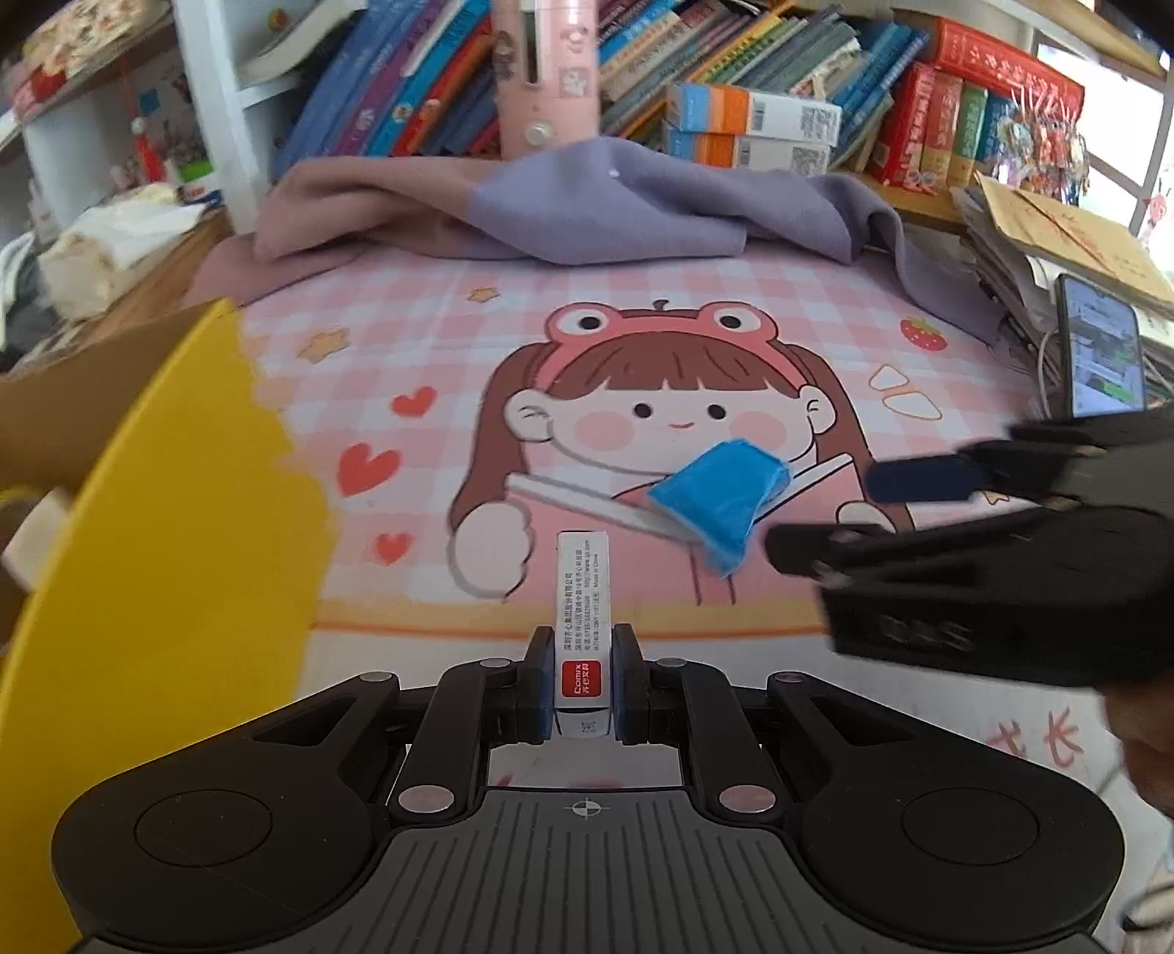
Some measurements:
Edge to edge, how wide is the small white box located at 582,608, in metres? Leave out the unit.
0.014

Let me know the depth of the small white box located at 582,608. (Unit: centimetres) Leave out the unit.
13.7

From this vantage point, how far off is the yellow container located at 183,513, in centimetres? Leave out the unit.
12.1

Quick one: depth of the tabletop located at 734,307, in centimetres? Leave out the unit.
32.7

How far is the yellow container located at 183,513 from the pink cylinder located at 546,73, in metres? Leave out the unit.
0.391

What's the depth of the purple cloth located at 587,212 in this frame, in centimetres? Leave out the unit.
32.8

